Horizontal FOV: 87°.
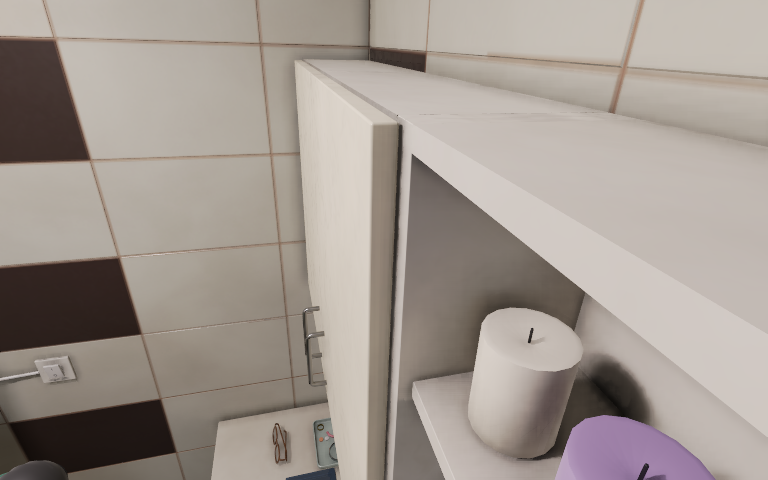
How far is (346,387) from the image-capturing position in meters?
0.472

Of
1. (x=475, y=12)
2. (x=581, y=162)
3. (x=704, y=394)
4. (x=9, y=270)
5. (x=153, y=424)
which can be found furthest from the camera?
(x=153, y=424)

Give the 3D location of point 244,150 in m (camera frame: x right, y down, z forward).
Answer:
(-0.345, -0.221, 1.003)

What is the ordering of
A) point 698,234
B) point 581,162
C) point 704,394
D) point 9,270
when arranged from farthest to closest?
point 9,270, point 704,394, point 581,162, point 698,234

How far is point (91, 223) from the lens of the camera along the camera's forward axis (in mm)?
988

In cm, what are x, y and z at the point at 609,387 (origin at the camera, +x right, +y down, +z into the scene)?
(16.8, 11.0, 30.3)

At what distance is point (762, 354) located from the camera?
0.066 metres

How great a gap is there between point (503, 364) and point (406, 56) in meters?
0.626

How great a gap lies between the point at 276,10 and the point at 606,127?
87.2cm

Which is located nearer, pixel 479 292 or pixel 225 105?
pixel 479 292

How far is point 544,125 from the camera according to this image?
23.4cm

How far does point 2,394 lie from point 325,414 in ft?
2.981

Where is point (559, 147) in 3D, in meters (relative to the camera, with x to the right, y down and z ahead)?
(0.079, -0.042, 0.184)

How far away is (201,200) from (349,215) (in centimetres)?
81.5

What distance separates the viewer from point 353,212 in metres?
0.323

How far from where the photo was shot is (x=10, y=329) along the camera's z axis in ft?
3.446

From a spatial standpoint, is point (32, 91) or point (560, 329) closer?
point (560, 329)

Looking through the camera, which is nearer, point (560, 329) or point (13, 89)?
point (560, 329)

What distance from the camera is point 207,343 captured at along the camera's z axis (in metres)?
1.214

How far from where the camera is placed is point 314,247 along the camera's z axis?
0.804m

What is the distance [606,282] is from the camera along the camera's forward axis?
0.098 metres

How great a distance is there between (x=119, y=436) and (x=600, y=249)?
1.602 meters

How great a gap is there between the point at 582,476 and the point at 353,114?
0.804 feet
